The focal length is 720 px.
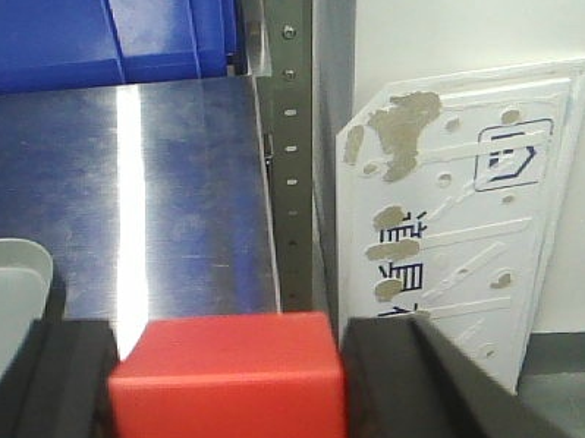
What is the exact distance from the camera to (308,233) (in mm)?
906

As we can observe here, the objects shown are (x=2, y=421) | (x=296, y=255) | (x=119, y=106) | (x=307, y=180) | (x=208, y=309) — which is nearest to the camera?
(x=2, y=421)

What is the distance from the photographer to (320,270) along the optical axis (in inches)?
44.14

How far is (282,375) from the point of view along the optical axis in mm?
98

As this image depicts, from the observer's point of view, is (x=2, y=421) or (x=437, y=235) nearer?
(x=2, y=421)

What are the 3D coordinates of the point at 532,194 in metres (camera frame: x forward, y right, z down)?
(0.975, 0.307, -0.034)

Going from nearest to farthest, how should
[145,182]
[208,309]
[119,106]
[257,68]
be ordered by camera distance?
[208,309] < [145,182] < [119,106] < [257,68]

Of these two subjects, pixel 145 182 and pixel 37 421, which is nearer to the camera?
pixel 37 421

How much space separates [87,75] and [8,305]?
0.247 m

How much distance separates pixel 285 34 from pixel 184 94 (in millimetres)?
187

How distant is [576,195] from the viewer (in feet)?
3.319

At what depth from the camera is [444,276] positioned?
1.036 metres

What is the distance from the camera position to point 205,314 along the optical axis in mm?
396

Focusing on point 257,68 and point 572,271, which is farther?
point 572,271

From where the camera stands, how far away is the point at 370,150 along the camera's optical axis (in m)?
0.884

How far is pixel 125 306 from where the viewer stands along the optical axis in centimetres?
40.1

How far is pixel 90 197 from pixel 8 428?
399 mm

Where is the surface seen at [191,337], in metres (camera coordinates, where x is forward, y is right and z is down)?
(0.113, -0.016, 0.018)

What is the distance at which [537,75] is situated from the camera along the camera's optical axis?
2.838 ft

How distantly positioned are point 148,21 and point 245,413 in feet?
1.627

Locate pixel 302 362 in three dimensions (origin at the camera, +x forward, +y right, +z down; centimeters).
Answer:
(10.2, 0.1, 2.0)

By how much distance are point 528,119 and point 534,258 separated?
0.766ft

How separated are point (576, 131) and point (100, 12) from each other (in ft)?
2.063
